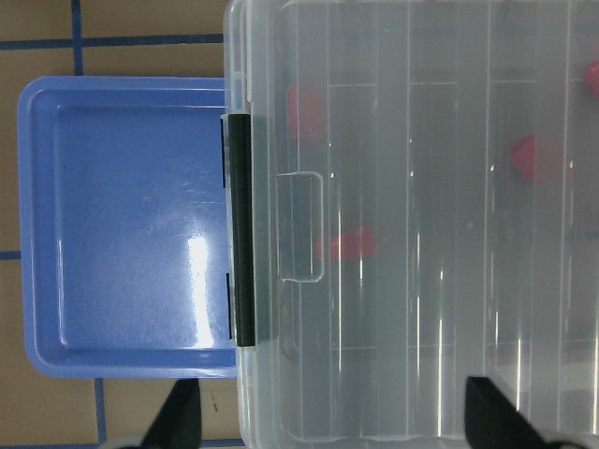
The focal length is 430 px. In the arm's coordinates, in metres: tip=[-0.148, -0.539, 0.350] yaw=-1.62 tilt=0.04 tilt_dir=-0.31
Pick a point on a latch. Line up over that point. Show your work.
Latch: pixel (241, 233)
Spot straight below the gripper: (309, 256)
Gap right in the picture ≈ -0.056 m
Gap up in the picture ≈ 0.041 m
Picture right, in the arm's axes = (cos(yaw), sin(yaw)) = (cos(-1.62), sin(-1.62)) = (-0.049, -0.999)
Picture up, in the arm's axes = (-sin(yaw), cos(yaw)) = (0.999, -0.049)
Move = gap right × picture right + gap up × picture up = -0.056 × (-0.049, -0.999) + 0.041 × (0.999, -0.049) = (0.044, 0.054) m
New position = tip + move = (-0.148, -0.539) + (0.044, 0.054) = (-0.104, -0.485) m
Length of the move = √(0.044² + 0.054²) = 0.070 m
Lined up already (within 0.02 m)? 0.070 ≥ 0.02, so no
